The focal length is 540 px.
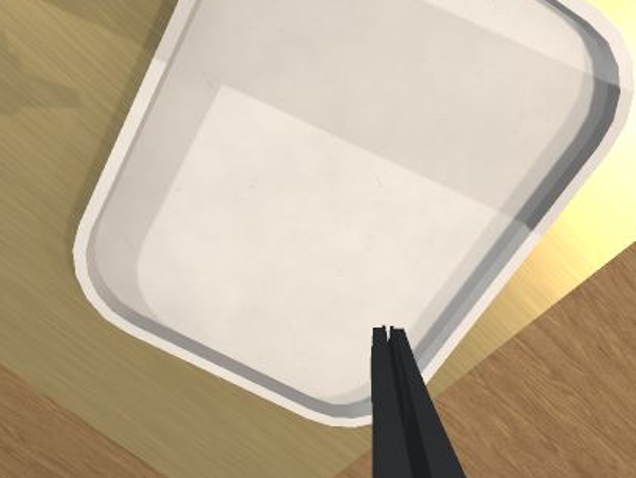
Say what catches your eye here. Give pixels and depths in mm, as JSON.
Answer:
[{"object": "tray", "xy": [345, 135], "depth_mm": 326}]

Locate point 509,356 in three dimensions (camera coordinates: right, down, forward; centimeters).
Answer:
(49.4, 30.2, 140.2)

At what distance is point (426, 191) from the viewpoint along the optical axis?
0.338 metres

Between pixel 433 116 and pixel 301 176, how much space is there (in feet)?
0.283

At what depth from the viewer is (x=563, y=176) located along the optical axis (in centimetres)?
33.0

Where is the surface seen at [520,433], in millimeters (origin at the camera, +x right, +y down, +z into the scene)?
(556, 532, 1494)

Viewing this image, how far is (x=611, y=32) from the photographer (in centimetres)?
28.9

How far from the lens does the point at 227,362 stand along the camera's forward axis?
1.246ft

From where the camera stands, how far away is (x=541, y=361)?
1.406 metres

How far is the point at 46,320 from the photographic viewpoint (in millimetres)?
381

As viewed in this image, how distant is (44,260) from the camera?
0.364 meters

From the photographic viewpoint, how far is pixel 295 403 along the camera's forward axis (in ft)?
1.255
